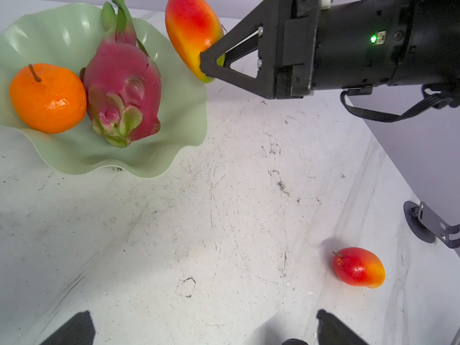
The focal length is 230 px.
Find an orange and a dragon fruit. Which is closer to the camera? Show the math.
Orange: pixel (48, 95), depth ~ 20.2 cm
Dragon fruit: pixel (121, 77), depth ~ 22.3 cm
Comparison: 20.2 < 22.3
Answer: orange
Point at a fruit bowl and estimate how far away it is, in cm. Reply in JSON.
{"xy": [56, 37], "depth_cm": 26.6}
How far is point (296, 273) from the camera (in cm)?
31.5
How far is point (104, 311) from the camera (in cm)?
22.0
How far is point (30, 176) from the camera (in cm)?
24.2
